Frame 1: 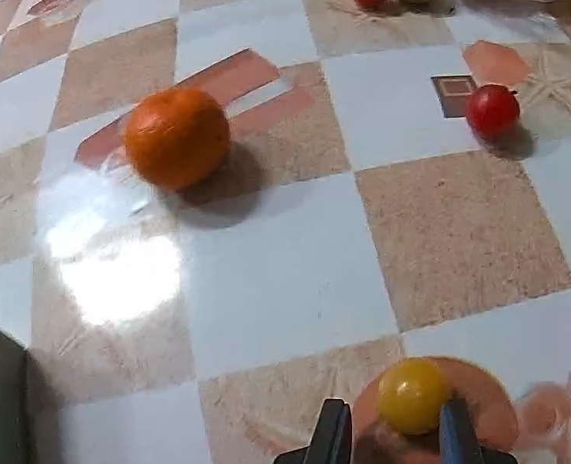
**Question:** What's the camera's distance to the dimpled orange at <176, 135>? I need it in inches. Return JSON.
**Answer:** {"result_in": 6.2}

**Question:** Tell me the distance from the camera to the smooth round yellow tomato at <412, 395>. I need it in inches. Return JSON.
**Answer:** {"result_in": 4.7}

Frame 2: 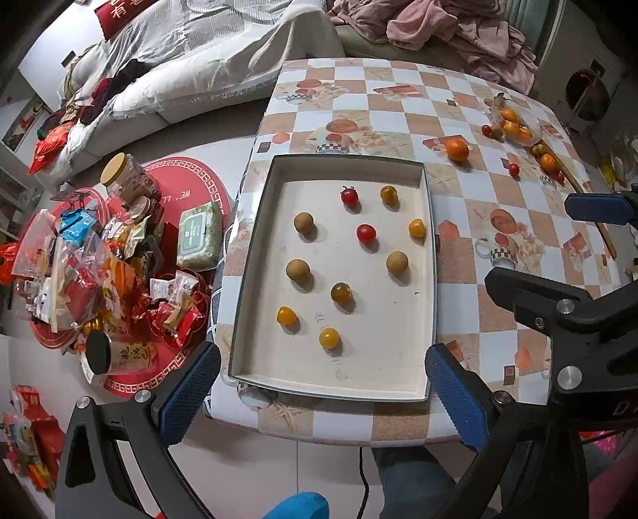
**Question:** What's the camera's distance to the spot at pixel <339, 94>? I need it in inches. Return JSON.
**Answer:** {"result_in": 15.5}

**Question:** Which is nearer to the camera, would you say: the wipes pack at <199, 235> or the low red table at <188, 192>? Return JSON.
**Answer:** {"result": "wipes pack"}

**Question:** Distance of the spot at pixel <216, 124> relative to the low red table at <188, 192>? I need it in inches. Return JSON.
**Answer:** {"result_in": 34.7}

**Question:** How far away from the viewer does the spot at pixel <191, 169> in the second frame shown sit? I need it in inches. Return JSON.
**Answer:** {"result_in": 24.9}

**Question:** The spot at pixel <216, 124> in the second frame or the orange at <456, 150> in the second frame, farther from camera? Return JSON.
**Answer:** {"result": "spot at pixel <216, 124> in the second frame"}

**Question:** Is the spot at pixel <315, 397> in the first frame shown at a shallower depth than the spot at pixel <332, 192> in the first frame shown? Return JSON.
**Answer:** {"result": true}

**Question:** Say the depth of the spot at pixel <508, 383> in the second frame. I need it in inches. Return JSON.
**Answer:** {"result_in": 8.9}

